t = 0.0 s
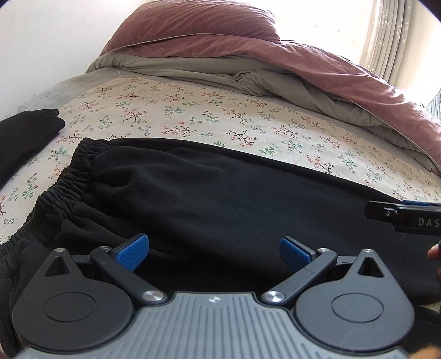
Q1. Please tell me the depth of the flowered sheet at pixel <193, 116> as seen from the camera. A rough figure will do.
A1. 0.40 m

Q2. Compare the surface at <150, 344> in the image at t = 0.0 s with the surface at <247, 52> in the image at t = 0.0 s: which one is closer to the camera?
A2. The surface at <150, 344> in the image at t = 0.0 s

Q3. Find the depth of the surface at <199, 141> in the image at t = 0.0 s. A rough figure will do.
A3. 0.34 m

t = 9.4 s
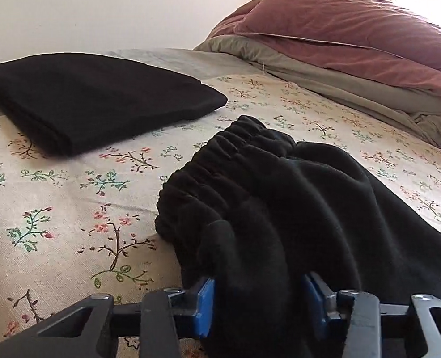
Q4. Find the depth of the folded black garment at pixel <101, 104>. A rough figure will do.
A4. 0.36 m

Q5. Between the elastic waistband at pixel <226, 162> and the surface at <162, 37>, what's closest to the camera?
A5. The elastic waistband at pixel <226, 162>

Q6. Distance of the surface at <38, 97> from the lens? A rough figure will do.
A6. 0.34 m

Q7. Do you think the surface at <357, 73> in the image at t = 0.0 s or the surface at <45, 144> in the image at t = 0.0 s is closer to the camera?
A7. The surface at <45, 144> in the image at t = 0.0 s

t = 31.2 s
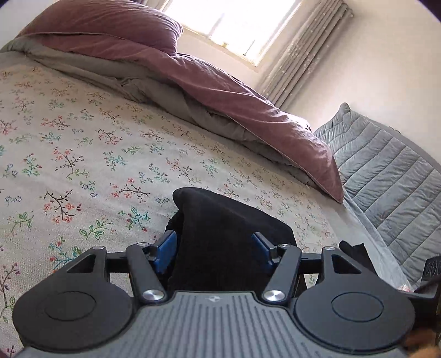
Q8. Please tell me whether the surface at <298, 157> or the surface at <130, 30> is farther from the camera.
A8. The surface at <298, 157>

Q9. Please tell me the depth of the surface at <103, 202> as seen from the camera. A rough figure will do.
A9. 0.25 m

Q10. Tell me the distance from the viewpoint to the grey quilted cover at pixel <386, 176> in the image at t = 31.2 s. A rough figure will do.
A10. 0.93 m

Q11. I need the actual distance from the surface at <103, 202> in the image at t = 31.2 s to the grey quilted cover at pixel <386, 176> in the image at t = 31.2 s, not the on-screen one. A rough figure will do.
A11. 1.40 m

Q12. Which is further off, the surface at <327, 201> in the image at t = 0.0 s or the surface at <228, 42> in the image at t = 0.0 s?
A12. The surface at <228, 42> in the image at t = 0.0 s

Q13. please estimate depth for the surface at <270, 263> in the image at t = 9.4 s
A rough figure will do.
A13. 0.15 m

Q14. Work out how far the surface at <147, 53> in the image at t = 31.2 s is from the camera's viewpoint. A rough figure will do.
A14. 0.55 m

